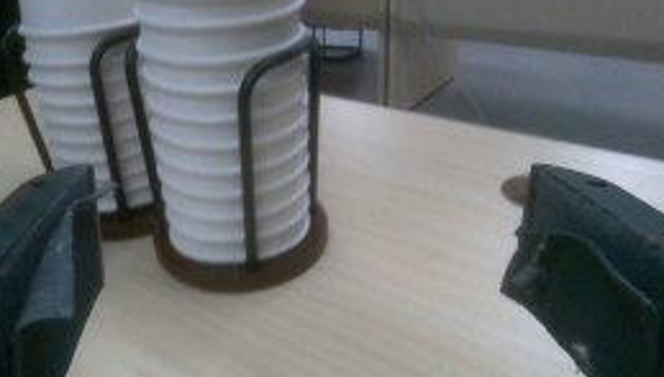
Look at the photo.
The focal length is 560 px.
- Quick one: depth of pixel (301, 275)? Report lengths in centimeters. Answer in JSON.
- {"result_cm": 31.5}
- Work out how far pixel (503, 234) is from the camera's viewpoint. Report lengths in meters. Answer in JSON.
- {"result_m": 0.351}
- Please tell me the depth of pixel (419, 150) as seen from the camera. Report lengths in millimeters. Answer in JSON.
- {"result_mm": 450}
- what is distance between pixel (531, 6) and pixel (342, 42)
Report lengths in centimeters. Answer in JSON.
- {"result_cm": 95.6}
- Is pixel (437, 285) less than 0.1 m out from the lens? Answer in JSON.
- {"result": false}
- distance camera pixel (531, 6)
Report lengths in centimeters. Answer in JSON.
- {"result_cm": 151.9}
